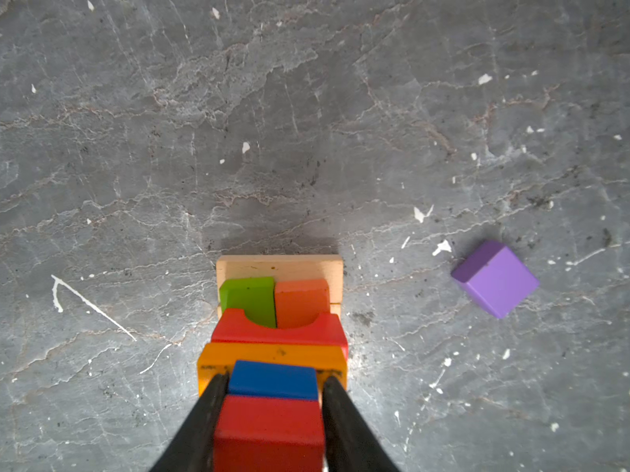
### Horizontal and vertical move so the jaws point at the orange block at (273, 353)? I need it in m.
0.000 m right, then 0.001 m up

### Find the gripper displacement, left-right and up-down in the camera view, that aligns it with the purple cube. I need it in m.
0.126 m right, then 0.000 m up

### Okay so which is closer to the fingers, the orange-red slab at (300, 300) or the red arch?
The red arch

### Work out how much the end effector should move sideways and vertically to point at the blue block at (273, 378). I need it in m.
0.000 m right, then 0.007 m up

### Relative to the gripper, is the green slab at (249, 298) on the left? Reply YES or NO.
YES

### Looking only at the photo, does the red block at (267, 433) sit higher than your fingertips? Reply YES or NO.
NO

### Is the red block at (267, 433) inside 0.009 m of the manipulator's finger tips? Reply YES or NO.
NO

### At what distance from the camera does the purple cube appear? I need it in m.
Approximately 0.148 m

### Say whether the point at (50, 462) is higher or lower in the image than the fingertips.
Lower

